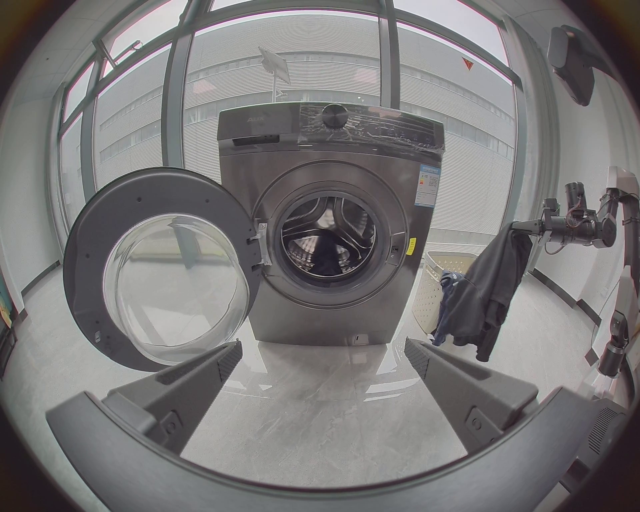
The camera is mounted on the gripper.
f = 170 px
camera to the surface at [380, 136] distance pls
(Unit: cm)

34.2 centimeters.

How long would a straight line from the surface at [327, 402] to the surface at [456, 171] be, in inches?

66.8 inches.

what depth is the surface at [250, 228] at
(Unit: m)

0.408 meters.

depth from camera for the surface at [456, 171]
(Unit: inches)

42.3 inches.

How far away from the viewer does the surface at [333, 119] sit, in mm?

324 millimeters.

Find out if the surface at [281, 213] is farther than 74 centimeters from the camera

No.

